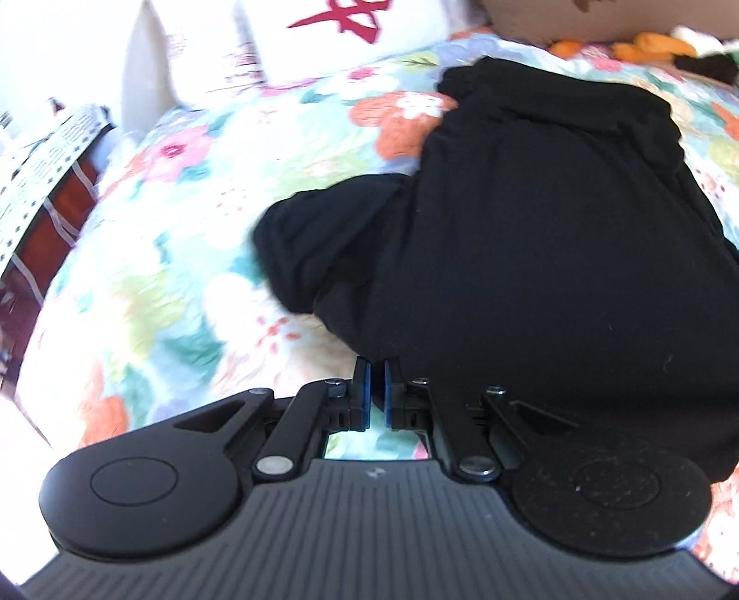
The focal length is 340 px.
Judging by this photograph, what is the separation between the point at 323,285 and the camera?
0.26m

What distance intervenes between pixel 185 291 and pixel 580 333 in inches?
13.30

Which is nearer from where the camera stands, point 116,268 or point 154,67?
point 116,268

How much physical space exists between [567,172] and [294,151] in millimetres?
316

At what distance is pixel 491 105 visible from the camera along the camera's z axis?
0.33m

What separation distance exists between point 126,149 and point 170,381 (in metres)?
0.68

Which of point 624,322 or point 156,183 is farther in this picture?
point 156,183

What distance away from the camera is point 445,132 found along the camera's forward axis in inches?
12.28

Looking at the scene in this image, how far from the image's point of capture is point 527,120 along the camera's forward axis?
0.32 m

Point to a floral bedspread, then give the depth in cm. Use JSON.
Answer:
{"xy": [176, 257], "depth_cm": 32.8}

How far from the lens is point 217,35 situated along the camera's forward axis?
48.1 centimetres

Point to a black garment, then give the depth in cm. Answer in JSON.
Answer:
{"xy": [546, 257], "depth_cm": 22.7}

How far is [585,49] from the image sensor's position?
0.41m

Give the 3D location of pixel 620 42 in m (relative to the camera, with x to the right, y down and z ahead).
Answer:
(0.424, -0.420, 0.361)

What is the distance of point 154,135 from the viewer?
551 millimetres

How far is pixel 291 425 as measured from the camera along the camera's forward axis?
0.08 metres

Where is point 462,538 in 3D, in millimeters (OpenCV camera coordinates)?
(14, 41, 43)

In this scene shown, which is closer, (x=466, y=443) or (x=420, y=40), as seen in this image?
(x=466, y=443)

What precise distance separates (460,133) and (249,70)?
1.517 ft
